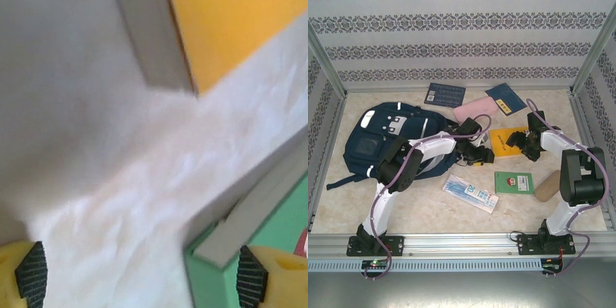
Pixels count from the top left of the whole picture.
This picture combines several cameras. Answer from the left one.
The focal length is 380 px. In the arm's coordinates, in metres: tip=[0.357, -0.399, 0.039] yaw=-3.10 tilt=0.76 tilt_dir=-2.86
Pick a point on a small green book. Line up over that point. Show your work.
Small green book: pixel (300, 219)
Spot straight below the gripper: (95, 230)
Gap right in the image ≈ 0.096 m
Gap up in the image ≈ -0.026 m (as if seen from straight overhead; perspective puts the point's pixel above the landing spot)
Image right, in the arm's axes = (cos(yaw), sin(yaw)) = (cos(-3.10), sin(-3.10)) = (-0.999, -0.042)
Image up, in the arm's axes = (-sin(yaw), cos(yaw)) = (0.042, -0.999)
Move = gap right × image right + gap up × image up = 0.096 × (-0.999, -0.042) + (-0.026) × (0.042, -0.999) = (-0.097, 0.022) m
Goal = tip + move = (0.357, -0.399) + (-0.097, 0.022) = (0.260, -0.377) m
Distance to move = √((-0.097)² + 0.022²) = 0.099 m
Lined up before the move (within 0.02 m)? 0.099 ≥ 0.02, so no
